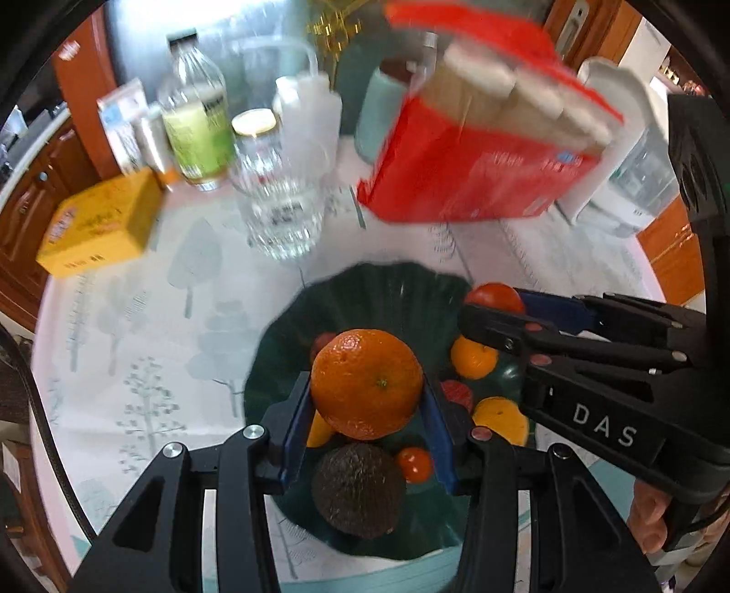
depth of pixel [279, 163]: 0.26 m
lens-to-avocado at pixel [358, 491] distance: 0.13 m
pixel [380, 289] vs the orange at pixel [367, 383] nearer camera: the orange at pixel [367, 383]
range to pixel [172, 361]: 0.20 m
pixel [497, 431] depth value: 0.17 m
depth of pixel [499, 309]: 0.12 m
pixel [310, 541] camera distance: 0.16 m
